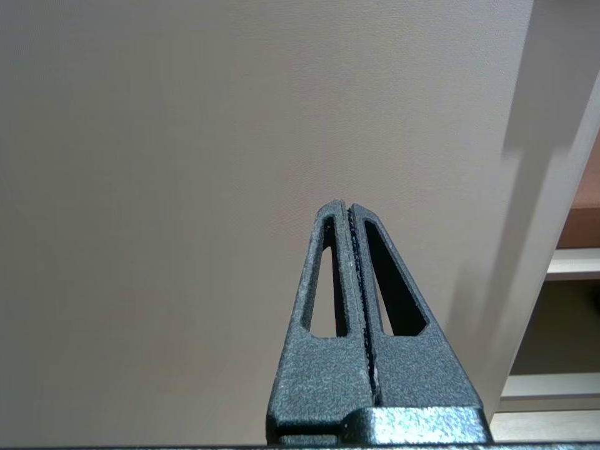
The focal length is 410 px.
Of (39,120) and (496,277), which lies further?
(496,277)

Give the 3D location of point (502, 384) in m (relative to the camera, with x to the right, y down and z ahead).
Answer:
(0.333, 0.262, 0.662)

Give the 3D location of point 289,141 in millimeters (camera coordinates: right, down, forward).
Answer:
(-12, -86, 428)

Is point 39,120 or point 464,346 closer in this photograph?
point 39,120

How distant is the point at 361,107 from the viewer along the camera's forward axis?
0.406m

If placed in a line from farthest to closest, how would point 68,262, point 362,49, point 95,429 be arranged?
point 95,429 > point 68,262 > point 362,49

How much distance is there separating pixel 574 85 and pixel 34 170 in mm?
562

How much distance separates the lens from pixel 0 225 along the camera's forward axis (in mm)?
487

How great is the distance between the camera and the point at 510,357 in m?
0.620

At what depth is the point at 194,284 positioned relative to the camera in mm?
538

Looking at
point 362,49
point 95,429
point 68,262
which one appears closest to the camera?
point 362,49

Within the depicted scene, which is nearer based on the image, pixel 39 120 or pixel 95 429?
pixel 39 120

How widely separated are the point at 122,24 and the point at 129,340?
426 mm

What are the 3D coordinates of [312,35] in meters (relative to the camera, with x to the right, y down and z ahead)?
(0.011, -0.170, 0.371)

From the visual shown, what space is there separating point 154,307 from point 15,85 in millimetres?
304

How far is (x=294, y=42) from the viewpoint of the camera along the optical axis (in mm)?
375

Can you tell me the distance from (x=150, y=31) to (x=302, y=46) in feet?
0.450

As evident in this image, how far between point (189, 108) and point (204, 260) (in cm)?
19.2

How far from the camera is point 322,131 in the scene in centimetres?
42.1

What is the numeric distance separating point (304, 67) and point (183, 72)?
114mm

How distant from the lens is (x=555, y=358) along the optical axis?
0.904 m

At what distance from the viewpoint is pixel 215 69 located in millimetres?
389

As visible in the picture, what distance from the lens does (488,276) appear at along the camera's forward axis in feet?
1.735
